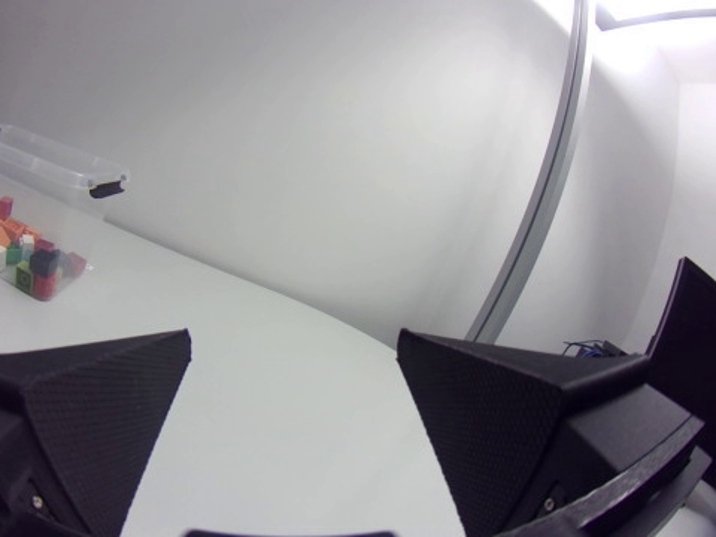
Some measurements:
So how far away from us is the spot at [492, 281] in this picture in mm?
974 mm

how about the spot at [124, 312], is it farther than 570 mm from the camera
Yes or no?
no

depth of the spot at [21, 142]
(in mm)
313 mm

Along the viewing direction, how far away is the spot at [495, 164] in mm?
876 mm

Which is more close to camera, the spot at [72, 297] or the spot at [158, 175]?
the spot at [72, 297]

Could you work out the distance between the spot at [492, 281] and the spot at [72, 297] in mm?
1015 mm

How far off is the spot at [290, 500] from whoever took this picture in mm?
255 mm

